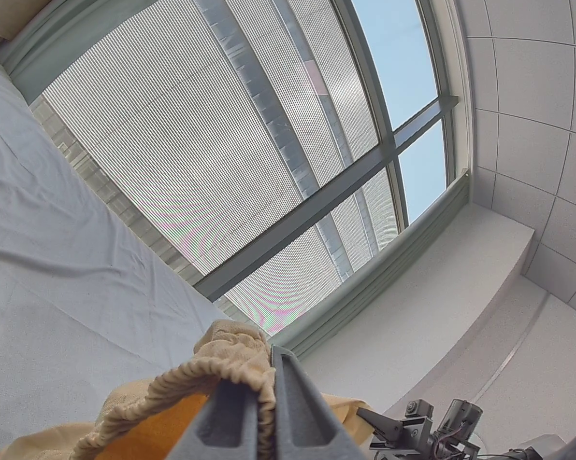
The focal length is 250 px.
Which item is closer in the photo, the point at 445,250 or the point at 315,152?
the point at 315,152

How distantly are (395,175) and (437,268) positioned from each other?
1.020 m

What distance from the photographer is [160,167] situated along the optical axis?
3.557 feet

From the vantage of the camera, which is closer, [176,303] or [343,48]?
[176,303]

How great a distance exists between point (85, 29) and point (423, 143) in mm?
2392

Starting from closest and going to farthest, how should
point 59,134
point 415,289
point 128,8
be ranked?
point 128,8, point 59,134, point 415,289

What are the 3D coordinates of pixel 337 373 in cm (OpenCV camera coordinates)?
(42.1, 117.7, 189.5)

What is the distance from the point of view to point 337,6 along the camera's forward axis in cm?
114.1

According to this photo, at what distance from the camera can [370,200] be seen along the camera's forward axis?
189.8 centimetres

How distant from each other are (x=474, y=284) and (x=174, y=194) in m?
2.470

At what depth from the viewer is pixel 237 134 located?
122.2cm

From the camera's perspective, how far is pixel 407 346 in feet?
6.073

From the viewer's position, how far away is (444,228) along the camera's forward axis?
95.71 inches

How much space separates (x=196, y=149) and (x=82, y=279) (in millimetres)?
840

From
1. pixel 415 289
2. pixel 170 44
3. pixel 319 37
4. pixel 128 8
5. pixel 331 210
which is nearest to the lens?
pixel 128 8

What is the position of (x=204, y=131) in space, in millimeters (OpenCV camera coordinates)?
(-403, -486, 1125)

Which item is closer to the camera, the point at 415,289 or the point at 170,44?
the point at 170,44

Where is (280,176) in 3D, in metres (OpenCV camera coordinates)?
(-0.042, -0.317, 1.475)

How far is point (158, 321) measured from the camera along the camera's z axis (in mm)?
730

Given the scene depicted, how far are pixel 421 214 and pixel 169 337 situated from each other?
2.210m

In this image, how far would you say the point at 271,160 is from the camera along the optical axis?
1395mm

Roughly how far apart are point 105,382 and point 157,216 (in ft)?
3.105

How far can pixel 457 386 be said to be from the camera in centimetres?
204.1
